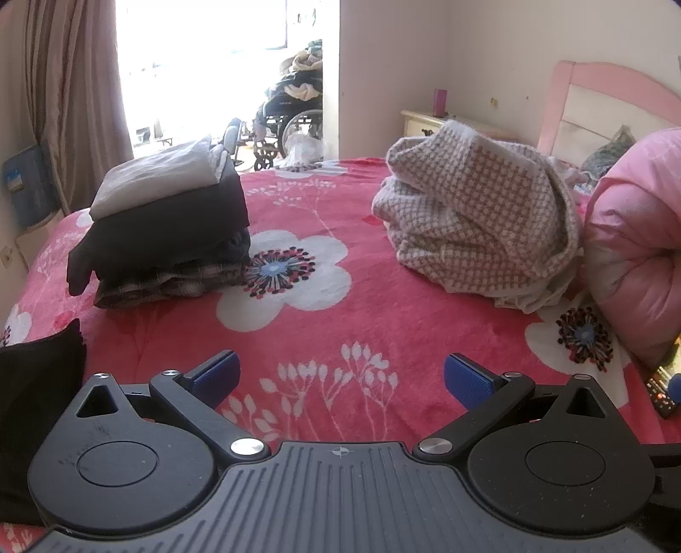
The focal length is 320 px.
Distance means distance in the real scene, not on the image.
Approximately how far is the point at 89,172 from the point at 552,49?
2371 millimetres

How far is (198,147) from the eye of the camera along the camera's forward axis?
1.327ft

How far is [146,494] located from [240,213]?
0.383 m

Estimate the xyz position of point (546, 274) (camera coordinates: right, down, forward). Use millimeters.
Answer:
(264, -7, 350)

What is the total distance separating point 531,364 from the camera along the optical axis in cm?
32.0

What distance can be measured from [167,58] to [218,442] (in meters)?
3.376

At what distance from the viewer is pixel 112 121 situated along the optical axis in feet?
3.609

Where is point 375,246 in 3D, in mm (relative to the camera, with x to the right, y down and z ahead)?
(55, -56, 532)

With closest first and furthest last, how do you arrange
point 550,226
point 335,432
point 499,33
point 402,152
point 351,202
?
point 335,432 → point 550,226 → point 402,152 → point 351,202 → point 499,33

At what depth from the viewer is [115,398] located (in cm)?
6.9

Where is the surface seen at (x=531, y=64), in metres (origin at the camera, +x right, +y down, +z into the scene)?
(0.952, -1.083, 1.115)

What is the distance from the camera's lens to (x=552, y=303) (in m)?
0.393

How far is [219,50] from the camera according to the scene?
7.538ft

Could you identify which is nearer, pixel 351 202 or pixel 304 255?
pixel 304 255

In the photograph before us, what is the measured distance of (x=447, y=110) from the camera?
165.1cm

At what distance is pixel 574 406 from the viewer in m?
0.075

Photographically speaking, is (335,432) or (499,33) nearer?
(335,432)

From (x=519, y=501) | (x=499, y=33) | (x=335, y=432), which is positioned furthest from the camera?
(x=499, y=33)

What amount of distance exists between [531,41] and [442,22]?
64.6cm

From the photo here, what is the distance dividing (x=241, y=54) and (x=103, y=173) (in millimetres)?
2054

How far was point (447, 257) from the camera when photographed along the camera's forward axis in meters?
0.420

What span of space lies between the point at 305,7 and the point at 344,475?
3254 mm

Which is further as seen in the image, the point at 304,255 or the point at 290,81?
the point at 290,81
